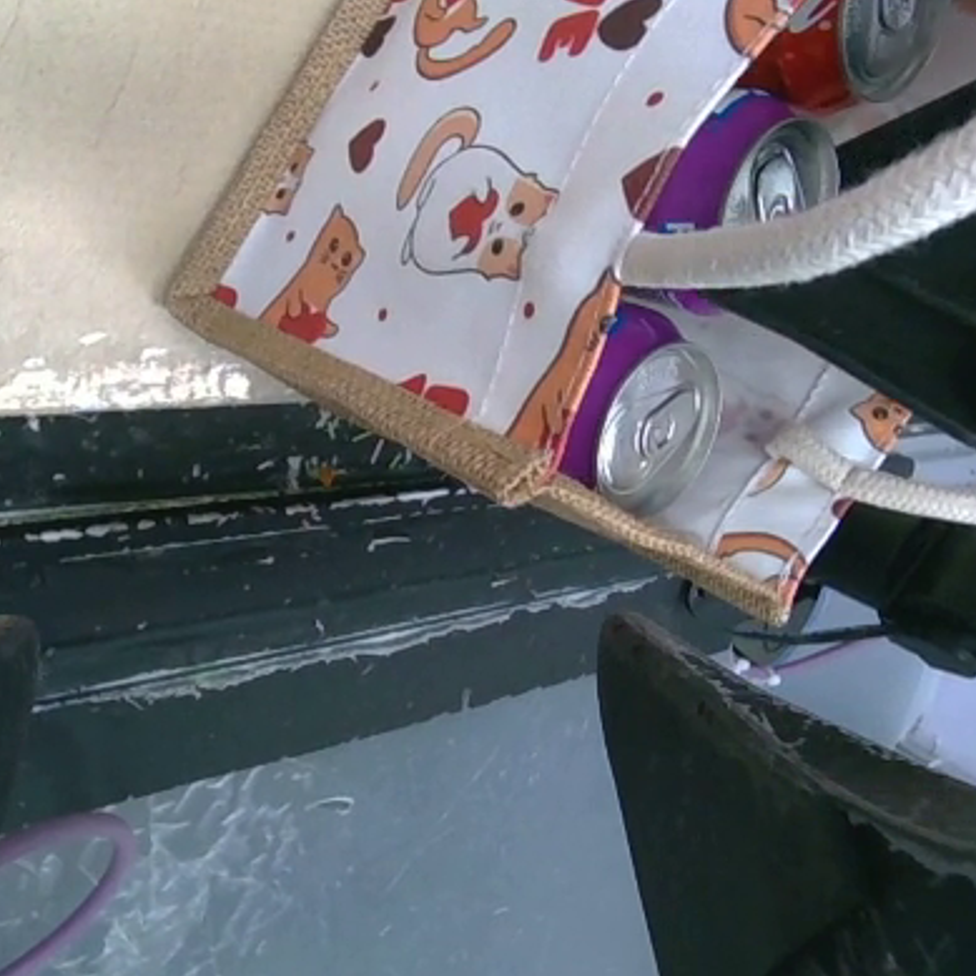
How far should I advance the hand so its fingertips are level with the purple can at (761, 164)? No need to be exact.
16cm
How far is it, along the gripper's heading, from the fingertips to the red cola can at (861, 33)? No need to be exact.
18cm
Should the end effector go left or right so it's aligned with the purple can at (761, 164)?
right
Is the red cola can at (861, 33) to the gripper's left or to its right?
right
